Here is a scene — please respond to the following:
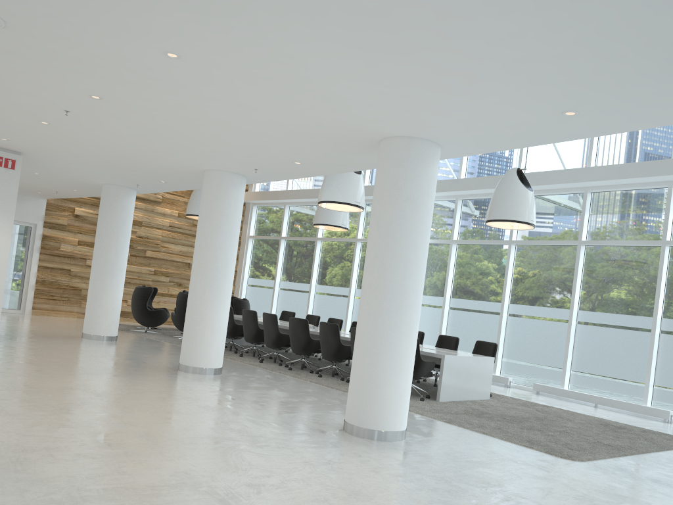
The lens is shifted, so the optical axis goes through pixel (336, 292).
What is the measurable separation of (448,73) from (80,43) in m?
2.88

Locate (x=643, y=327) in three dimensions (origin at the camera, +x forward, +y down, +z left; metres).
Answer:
(10.81, 0.63, -5.70)

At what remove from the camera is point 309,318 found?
14190mm

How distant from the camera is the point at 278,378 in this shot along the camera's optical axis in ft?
30.9

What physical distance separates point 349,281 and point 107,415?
37.7 ft

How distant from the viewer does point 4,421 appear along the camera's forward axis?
15.9 ft

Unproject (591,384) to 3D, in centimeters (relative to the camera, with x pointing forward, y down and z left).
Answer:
(1144, 181, -500)

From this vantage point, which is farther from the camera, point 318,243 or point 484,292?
point 318,243

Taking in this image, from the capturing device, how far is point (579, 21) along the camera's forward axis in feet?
11.0

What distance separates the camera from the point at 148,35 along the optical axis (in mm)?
4281

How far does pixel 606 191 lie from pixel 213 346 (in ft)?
27.1

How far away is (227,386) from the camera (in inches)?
313

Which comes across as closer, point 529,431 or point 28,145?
point 529,431

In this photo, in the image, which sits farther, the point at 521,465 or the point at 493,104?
the point at 521,465

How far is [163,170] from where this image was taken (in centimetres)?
945

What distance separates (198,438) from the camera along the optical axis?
507cm

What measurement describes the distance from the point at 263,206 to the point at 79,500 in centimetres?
1655

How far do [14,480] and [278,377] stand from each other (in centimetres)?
603

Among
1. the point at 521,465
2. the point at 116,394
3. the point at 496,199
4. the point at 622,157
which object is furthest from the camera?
the point at 622,157

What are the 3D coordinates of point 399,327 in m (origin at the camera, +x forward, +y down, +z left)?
(5.92, 0.35, -0.64)

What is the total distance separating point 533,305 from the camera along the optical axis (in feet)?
41.1

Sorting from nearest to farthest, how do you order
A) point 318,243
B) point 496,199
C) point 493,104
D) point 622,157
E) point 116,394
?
1. point 493,104
2. point 116,394
3. point 496,199
4. point 622,157
5. point 318,243

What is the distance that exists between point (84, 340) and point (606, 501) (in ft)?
31.7
